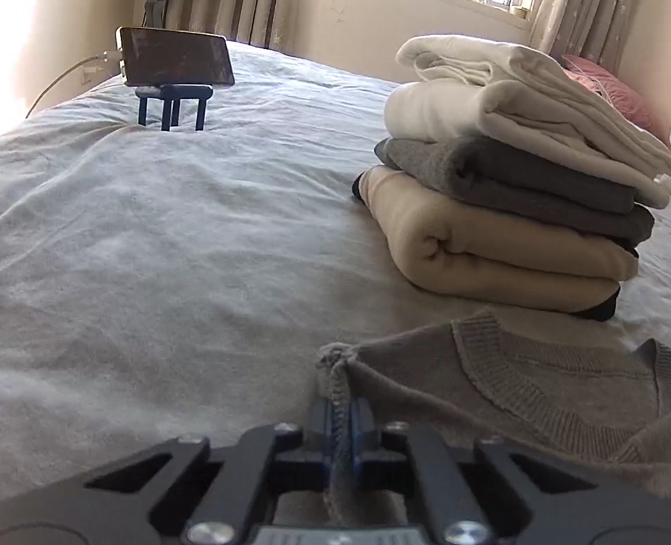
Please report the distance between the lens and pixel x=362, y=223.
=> Approximately 32.1 cm.
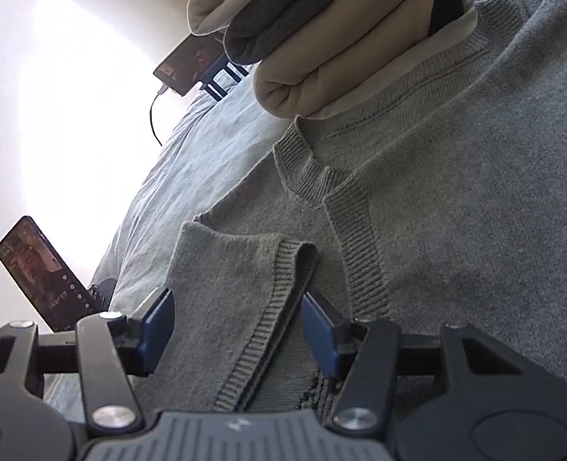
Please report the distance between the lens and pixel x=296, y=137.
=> Approximately 28.3 cm.
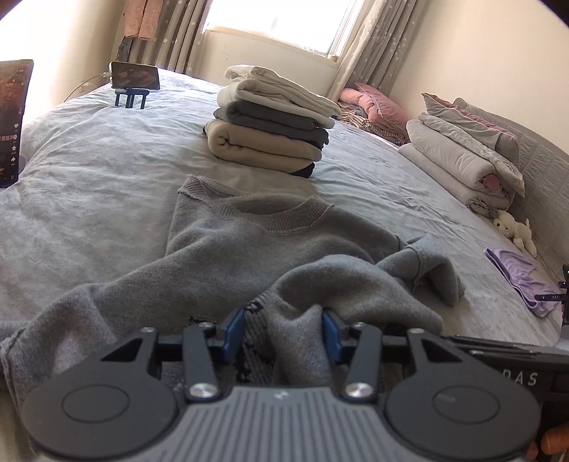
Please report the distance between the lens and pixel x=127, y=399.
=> Approximately 5.1 cm.
